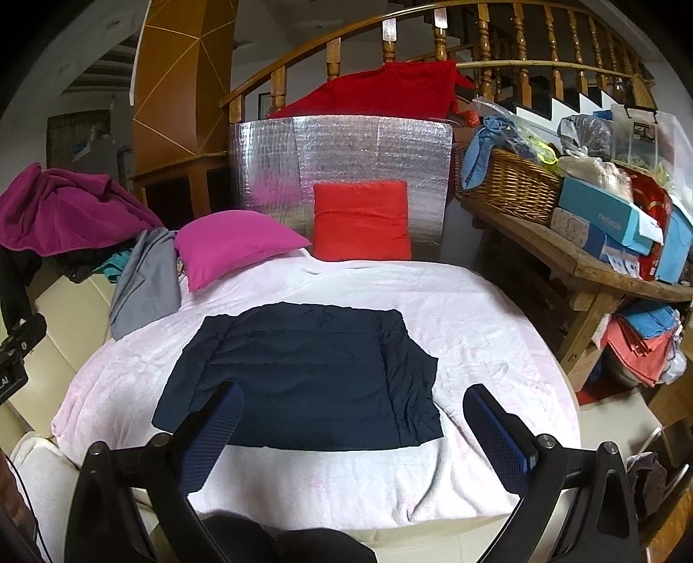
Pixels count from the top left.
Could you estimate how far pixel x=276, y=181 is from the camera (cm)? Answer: 108.7
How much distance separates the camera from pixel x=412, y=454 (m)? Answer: 0.359
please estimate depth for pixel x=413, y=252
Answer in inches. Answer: 50.0
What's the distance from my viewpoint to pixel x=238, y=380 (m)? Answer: 0.399
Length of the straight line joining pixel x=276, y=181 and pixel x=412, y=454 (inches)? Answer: 45.6
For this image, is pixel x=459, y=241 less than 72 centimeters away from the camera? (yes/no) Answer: No
